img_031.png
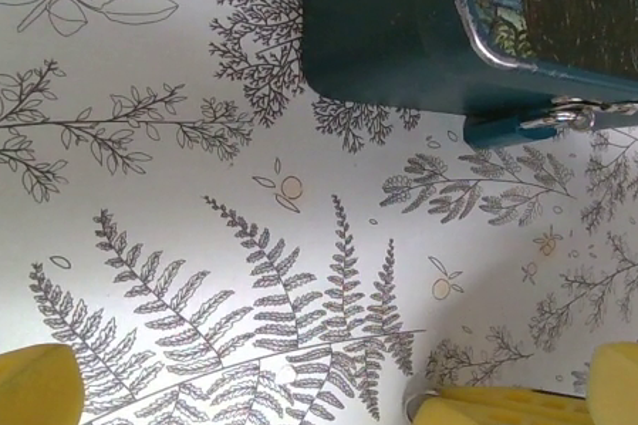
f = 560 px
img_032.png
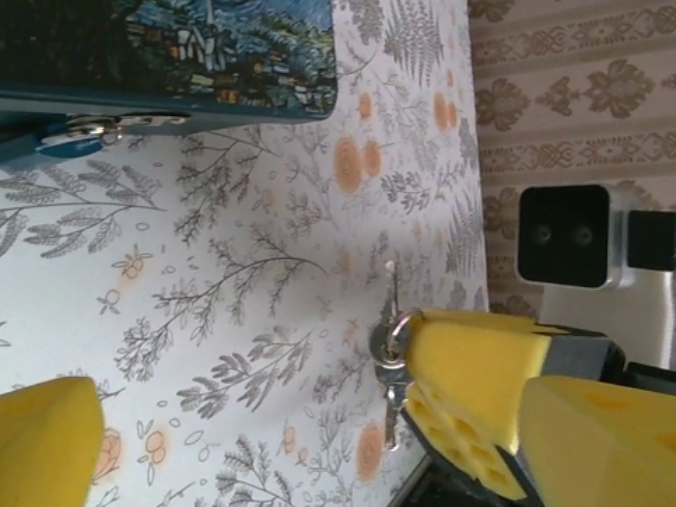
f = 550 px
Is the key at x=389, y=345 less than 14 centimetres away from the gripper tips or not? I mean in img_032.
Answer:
yes
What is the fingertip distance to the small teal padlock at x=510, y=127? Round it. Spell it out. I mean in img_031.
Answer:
thirteen centimetres
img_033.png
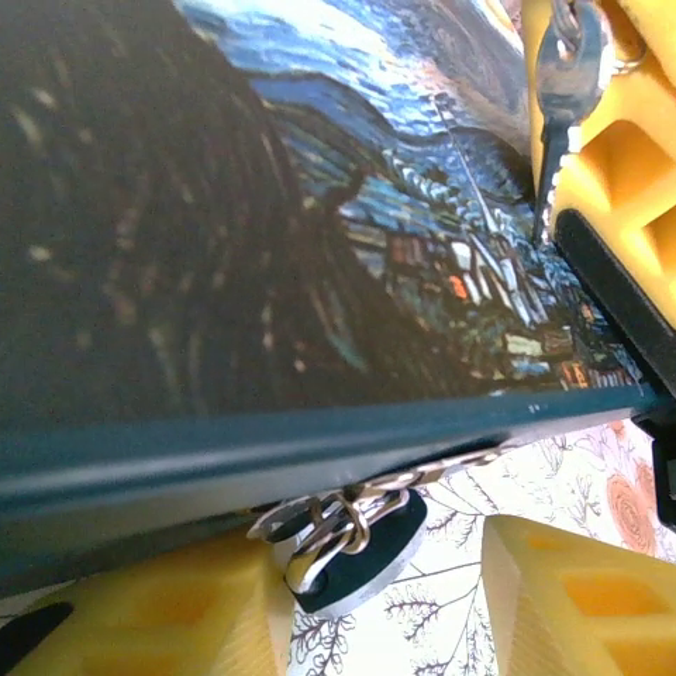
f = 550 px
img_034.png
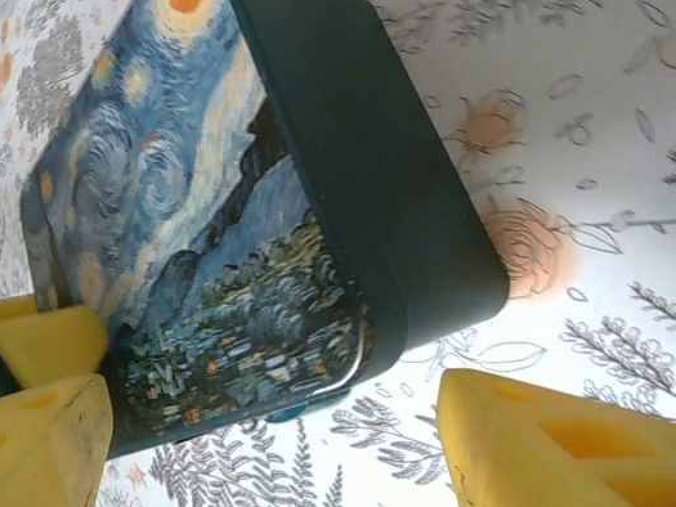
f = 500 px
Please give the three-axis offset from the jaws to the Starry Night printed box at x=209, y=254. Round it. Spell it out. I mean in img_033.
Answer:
one centimetre left, six centimetres up, four centimetres back
